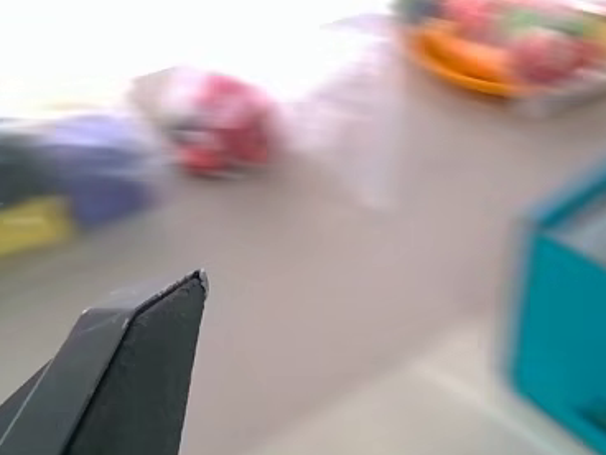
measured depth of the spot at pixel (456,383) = 0.286 meters
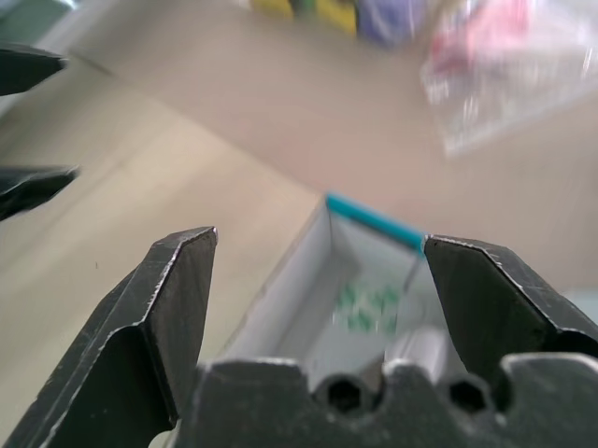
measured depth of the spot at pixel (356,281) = 0.283 meters
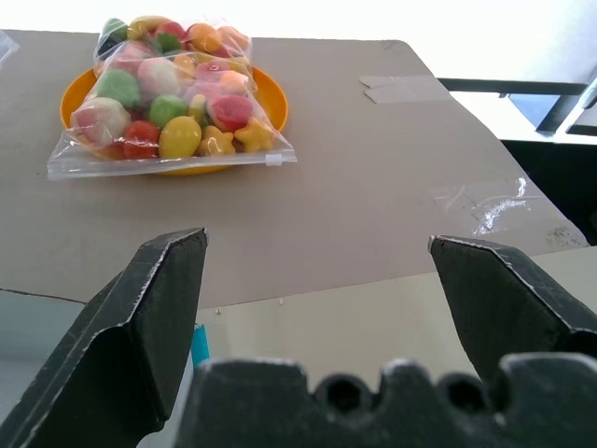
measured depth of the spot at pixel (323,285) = 0.254 meters
